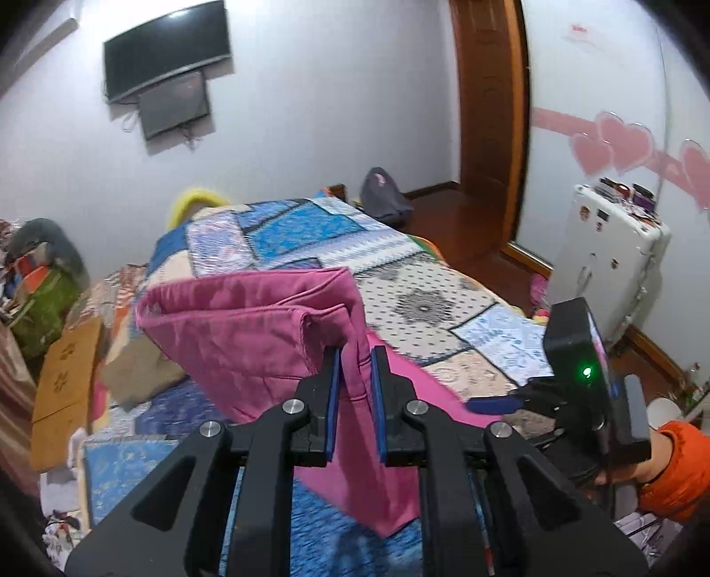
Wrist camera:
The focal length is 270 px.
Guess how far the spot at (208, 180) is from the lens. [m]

1.333 m

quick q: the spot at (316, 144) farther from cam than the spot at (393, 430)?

yes

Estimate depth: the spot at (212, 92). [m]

1.059 m

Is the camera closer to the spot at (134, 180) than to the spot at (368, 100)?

yes

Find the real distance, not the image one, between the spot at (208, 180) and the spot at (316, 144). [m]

0.705 m

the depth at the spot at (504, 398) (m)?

0.208 m

